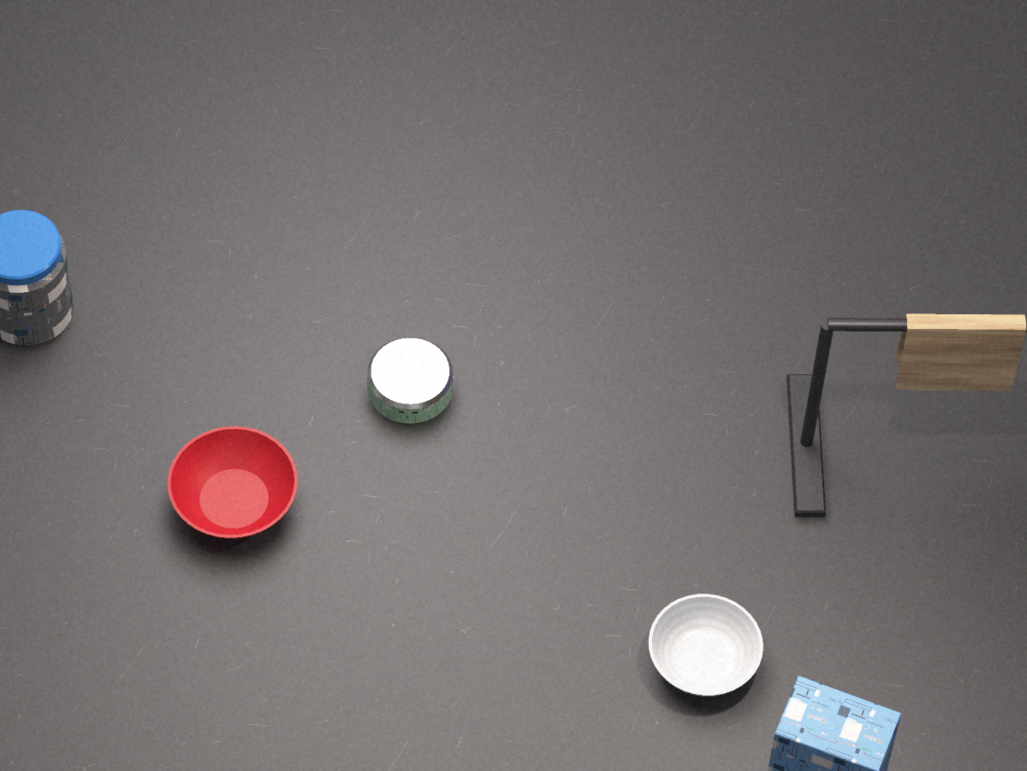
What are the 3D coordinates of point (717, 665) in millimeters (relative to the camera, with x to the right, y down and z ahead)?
(194, 265, 3336)

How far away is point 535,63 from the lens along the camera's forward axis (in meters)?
3.723

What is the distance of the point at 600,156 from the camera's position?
12.007 ft

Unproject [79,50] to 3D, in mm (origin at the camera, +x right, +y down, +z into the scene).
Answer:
(-460, -355, 3718)

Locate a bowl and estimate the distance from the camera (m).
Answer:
[232, 481], 3.432 m

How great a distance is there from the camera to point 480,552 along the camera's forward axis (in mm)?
3401

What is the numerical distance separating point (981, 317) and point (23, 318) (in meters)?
0.939

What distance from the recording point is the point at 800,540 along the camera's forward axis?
3.417 meters

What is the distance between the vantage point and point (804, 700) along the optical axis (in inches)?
123.56

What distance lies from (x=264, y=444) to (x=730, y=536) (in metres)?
0.463

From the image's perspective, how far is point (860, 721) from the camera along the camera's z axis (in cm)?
312.8

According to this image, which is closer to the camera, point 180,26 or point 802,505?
point 802,505

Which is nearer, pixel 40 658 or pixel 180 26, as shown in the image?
pixel 40 658

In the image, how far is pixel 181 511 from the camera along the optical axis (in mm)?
3377

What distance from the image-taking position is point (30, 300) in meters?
3.444

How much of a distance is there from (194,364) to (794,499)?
613mm

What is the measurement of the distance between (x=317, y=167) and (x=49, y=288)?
1.138 ft

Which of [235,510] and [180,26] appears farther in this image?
[180,26]
